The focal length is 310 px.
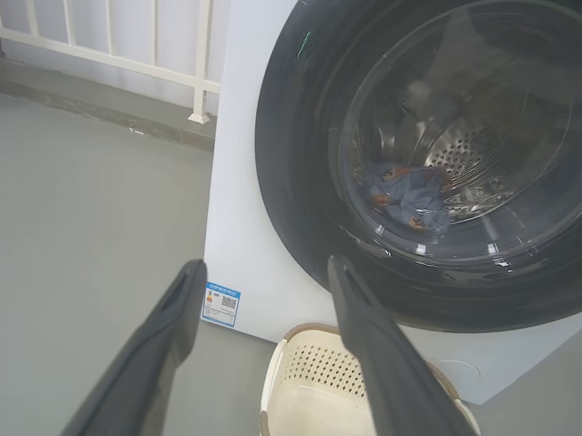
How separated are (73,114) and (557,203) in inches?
58.55

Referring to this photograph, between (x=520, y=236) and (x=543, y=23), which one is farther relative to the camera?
(x=520, y=236)

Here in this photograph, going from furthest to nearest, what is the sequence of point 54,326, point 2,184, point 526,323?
point 2,184
point 54,326
point 526,323

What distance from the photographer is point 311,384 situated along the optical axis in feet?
1.74

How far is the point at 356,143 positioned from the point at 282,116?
10.9 centimetres

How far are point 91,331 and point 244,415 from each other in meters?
0.30

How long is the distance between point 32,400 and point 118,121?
38.22 inches

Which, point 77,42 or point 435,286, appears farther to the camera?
point 77,42

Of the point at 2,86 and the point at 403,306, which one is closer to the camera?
the point at 403,306

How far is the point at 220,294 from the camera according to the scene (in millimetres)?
526

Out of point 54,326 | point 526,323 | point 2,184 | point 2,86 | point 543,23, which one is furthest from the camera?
point 2,86

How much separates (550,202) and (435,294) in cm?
17.6

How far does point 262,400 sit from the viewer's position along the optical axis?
37.1 centimetres

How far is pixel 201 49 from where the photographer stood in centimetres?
92.9

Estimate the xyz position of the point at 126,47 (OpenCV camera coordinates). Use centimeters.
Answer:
(-55.5, -57.8, 97.9)

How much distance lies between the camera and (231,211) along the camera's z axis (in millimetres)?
432

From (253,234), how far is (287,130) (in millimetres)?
177

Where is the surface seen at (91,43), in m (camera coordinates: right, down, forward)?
(-0.690, -0.608, 0.990)

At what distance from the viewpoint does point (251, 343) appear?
578 mm

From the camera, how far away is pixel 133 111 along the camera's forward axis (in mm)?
1074

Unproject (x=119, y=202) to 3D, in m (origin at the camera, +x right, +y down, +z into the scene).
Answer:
(-0.472, -0.043, 0.816)

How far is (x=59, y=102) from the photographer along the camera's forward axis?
1.08 m

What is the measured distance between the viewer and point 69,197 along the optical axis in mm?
779
